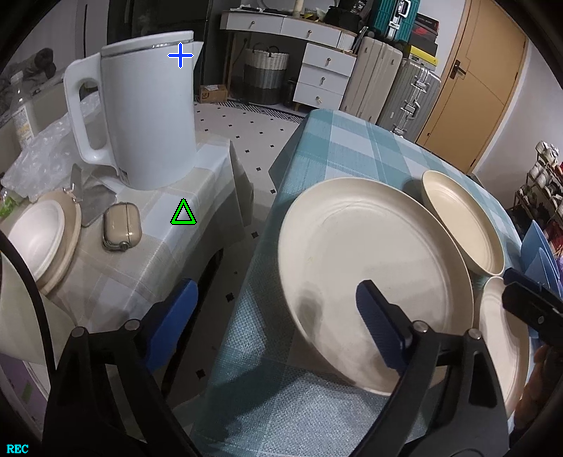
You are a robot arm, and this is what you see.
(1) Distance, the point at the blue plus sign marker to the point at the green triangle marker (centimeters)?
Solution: 20.7 cm
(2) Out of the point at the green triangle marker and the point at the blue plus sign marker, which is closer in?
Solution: the point at the blue plus sign marker
